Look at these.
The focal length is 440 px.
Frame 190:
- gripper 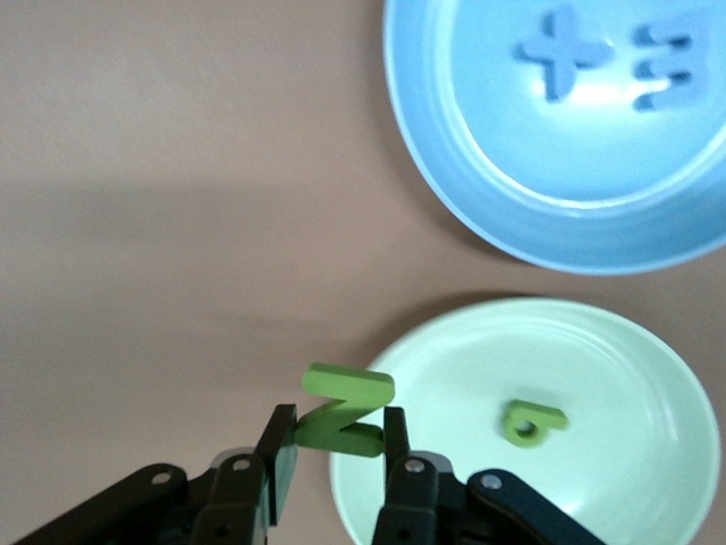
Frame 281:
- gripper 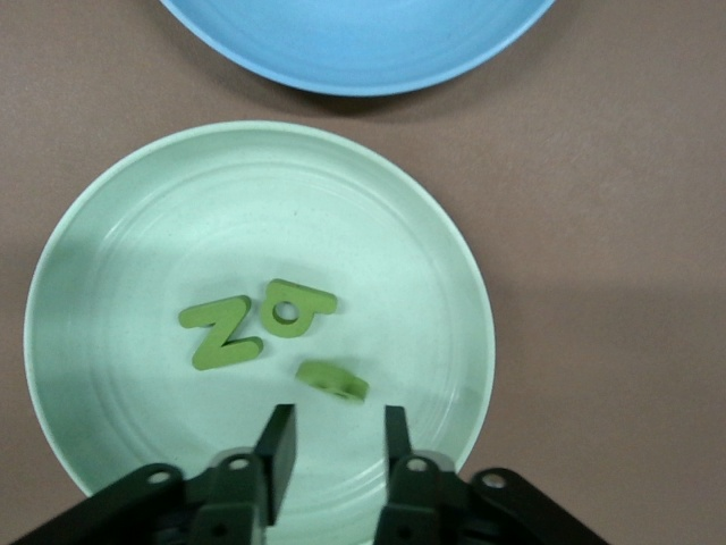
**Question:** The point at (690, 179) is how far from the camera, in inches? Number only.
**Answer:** 7.9

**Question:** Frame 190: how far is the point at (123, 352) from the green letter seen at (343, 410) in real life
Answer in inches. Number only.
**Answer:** 6.6

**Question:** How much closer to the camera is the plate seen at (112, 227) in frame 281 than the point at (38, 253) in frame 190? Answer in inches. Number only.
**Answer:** 2.2

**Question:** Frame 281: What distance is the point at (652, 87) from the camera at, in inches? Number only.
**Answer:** 7.7

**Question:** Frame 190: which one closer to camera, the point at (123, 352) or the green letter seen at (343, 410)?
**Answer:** green letter seen at (343, 410)

